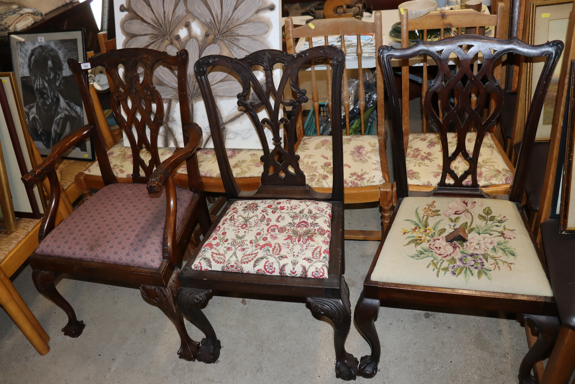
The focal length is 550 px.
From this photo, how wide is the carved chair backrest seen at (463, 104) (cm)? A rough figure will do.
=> About 55 cm
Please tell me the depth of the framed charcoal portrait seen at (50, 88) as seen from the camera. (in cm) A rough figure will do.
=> About 235 cm
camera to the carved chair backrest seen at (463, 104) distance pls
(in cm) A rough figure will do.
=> About 162 cm
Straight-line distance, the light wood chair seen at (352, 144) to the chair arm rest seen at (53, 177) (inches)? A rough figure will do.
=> About 41 in
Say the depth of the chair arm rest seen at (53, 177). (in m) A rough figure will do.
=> About 1.80 m
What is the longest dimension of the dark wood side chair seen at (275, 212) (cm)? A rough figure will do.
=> About 98 cm
